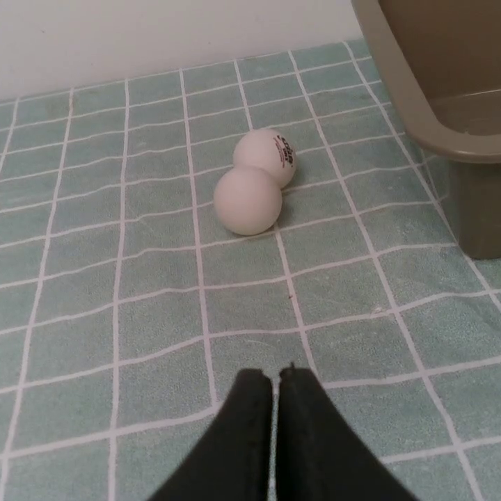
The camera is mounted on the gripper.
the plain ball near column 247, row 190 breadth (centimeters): 4.0
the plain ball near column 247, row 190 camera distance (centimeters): 35.2
